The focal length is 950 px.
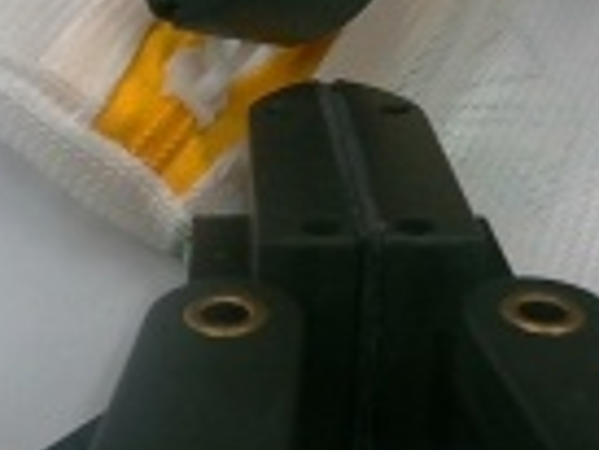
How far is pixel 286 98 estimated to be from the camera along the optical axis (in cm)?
9.8

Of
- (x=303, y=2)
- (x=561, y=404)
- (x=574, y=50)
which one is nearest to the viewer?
(x=561, y=404)

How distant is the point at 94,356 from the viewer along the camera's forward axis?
0.343 feet

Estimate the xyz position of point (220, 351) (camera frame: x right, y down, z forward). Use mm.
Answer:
(-5, 8, 64)

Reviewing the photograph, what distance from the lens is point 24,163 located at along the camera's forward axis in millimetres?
115

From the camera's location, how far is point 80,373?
0.341ft

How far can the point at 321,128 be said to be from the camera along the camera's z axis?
90 millimetres

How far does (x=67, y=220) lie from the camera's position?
0.112 m

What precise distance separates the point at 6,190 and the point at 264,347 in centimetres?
6.0

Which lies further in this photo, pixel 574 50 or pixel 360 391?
pixel 574 50

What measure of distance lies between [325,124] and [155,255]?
0.026 meters

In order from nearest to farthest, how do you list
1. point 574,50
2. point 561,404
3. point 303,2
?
point 561,404 → point 303,2 → point 574,50

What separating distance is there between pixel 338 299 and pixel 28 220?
0.175ft

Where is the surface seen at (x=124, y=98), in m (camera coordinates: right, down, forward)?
(-0.018, -0.013, 0.098)

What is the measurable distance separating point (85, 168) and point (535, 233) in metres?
0.052

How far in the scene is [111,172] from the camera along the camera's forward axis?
0.317 feet

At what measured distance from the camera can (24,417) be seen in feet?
0.332

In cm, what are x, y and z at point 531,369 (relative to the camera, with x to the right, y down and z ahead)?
(1.5, 0.9, 6.2)

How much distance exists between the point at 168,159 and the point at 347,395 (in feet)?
0.117

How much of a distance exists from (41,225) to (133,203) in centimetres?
1.8

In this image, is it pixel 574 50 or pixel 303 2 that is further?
pixel 574 50

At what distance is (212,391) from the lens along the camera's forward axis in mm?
60

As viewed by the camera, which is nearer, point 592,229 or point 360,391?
point 360,391
